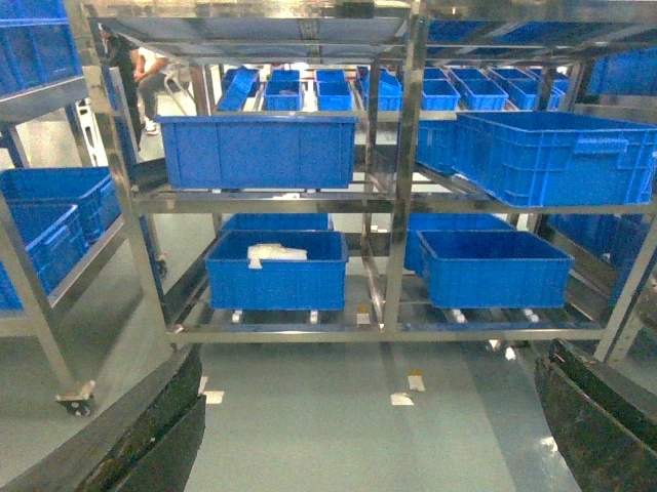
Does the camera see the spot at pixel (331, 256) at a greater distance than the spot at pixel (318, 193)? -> Yes.
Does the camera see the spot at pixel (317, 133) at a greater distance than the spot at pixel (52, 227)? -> No.
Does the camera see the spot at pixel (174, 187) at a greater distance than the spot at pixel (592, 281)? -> No.
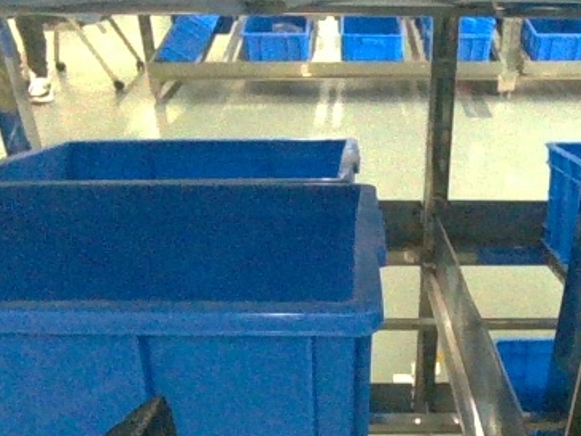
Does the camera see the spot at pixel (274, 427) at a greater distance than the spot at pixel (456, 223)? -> No.
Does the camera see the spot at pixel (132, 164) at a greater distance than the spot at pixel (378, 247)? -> Yes.
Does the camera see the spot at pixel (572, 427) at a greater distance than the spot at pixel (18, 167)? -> No.
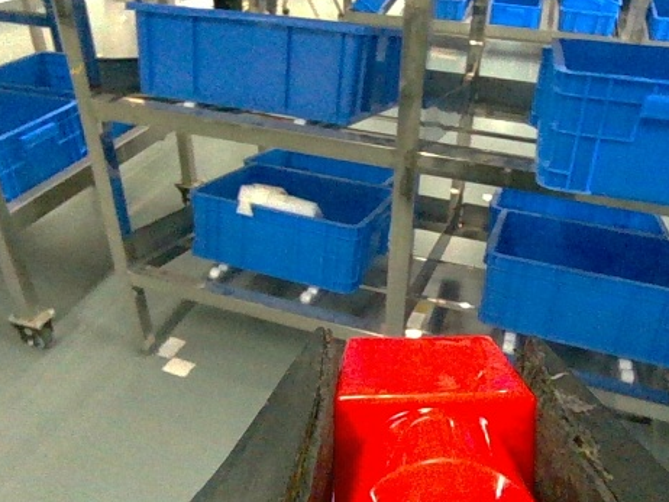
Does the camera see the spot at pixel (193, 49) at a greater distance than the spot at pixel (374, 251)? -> No.
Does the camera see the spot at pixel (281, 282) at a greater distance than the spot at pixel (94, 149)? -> Yes.
